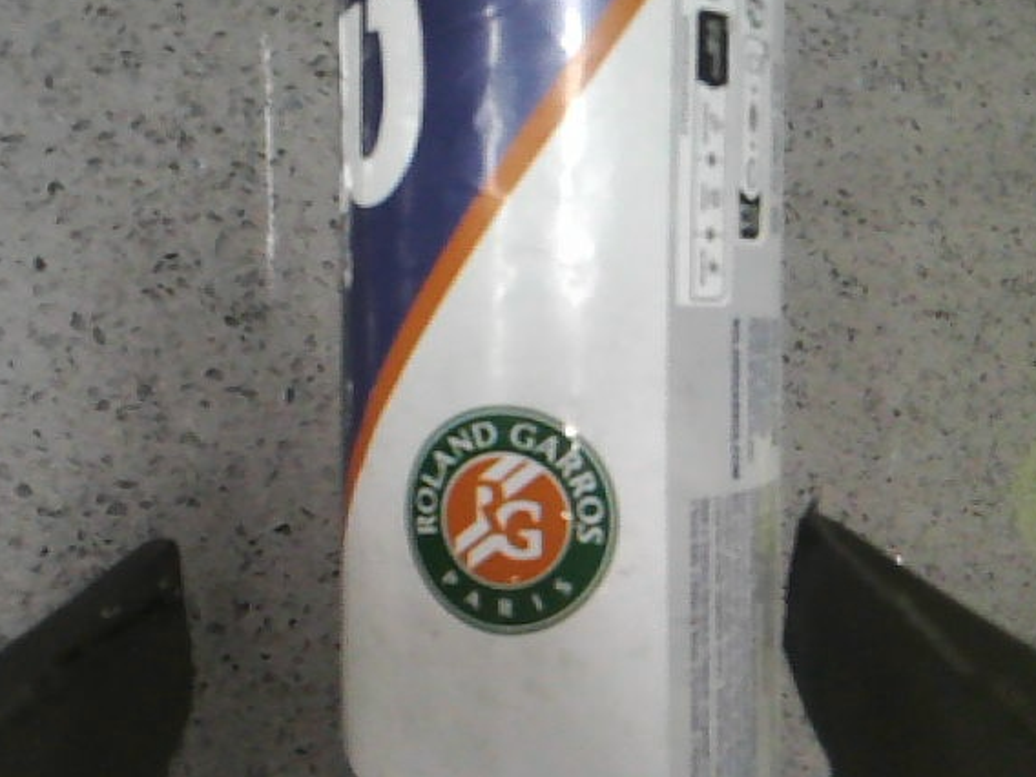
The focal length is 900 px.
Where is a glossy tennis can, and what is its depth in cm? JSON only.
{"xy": [564, 95], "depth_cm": 8.2}
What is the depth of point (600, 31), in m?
0.08
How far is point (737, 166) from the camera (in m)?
0.09
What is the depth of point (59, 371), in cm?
15.7
